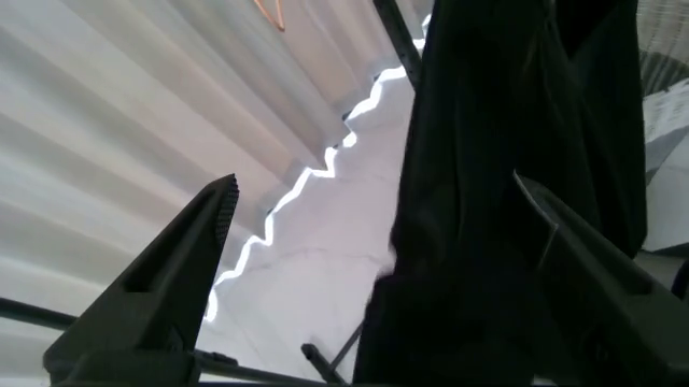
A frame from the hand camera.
What's the range from the camera to the surface at column 243, row 144? Report lengths in feet. No need to be exact.
Answer: 4
Find the depth of the surface at column 338, row 146. Report lengths in feet. No need to be exact.
Answer: 5
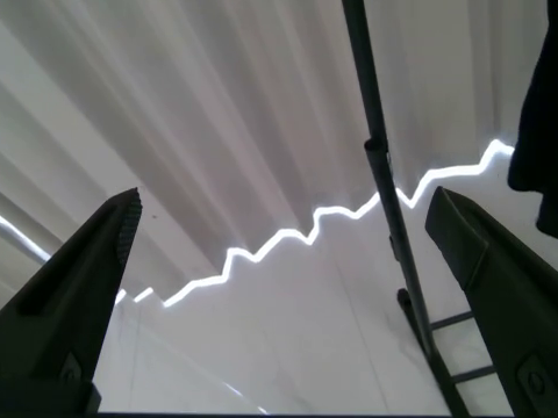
What's the range from the camera to the surface at column 105, row 187? Report lengths in feet. No need to be exact.
Answer: 4
Find the depth of the surface at column 392, row 261. Report lengths in feet. No need to be exact.
Answer: 4
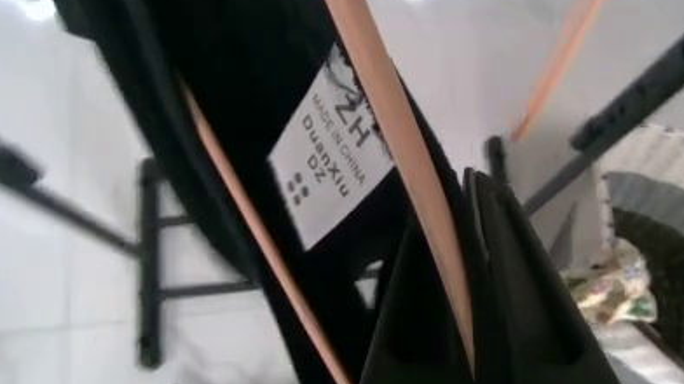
What's the range from the camera to the surface at column 121, row 173? Report lengths in feet. No need to be exact.
Answer: 4
Find the depth of the surface at column 508, row 53. Report lengths in feet. No need to be exact.
Answer: 4
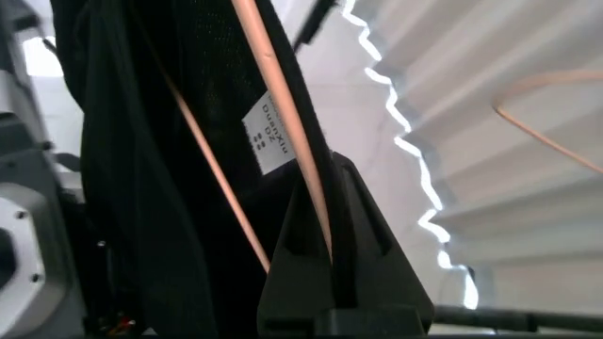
What's the range from the camera to the surface at column 319, row 72? Report lengths in feet. No need to be exact.
Answer: 5
Find the depth of the surface at column 571, row 47. Report lengths in feet. No need to be exact.
Answer: 3
